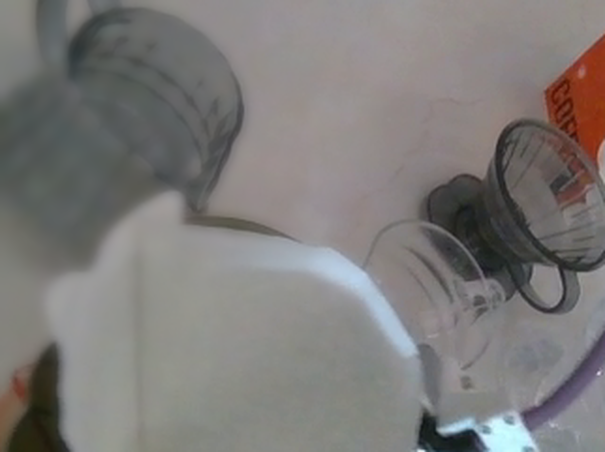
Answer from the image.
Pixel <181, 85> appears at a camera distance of 36cm.
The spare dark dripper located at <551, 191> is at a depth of 51cm.
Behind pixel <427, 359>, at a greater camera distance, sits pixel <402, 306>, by 18cm.
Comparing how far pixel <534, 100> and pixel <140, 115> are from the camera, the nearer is pixel <140, 115>.
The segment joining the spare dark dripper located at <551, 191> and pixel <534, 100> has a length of 16cm.
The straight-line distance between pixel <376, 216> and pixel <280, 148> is 8cm.
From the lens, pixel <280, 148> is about 47cm away.
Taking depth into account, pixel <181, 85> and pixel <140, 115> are 3cm apart.
